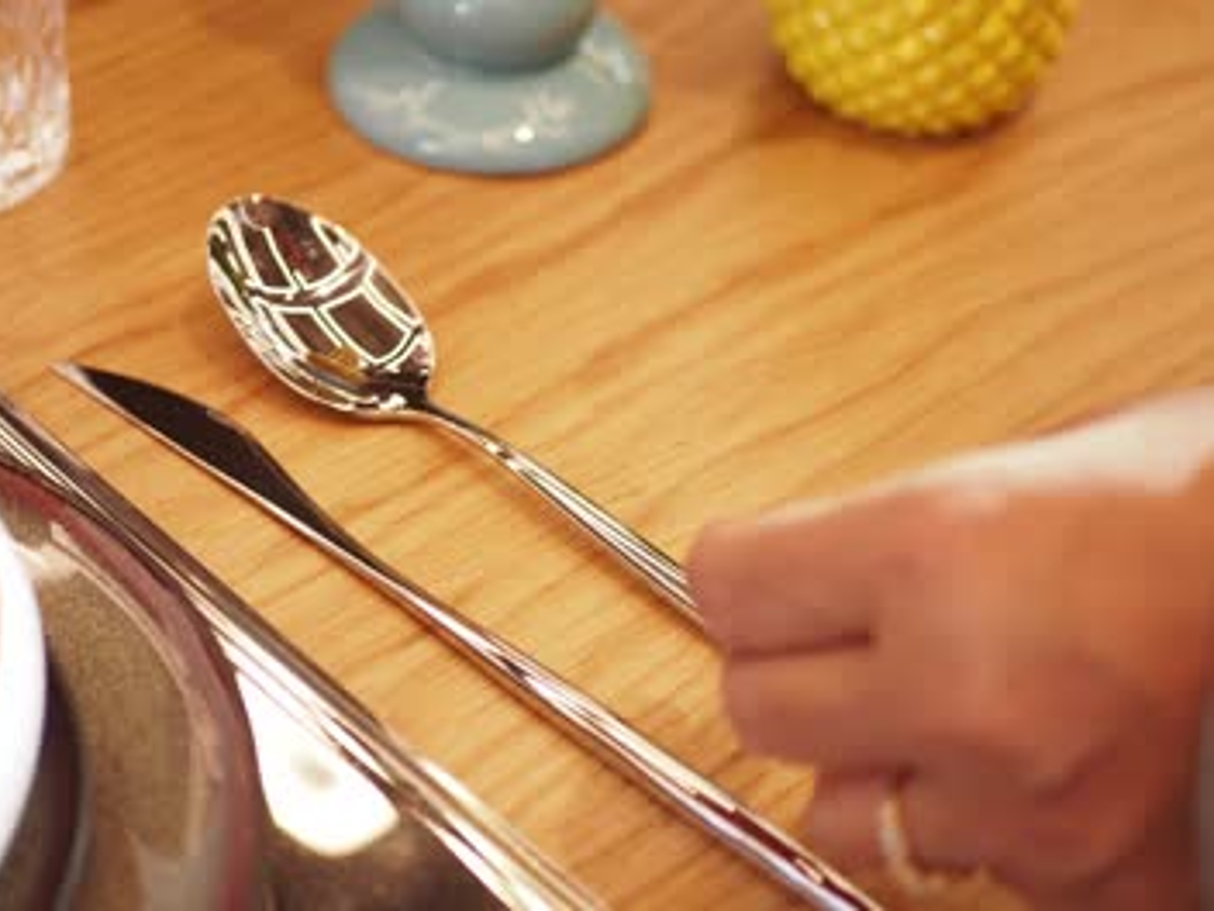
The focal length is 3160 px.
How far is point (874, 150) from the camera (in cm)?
80.6
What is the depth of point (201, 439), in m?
0.694
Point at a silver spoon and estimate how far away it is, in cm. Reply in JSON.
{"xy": [374, 350], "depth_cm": 71.9}
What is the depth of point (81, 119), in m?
0.819
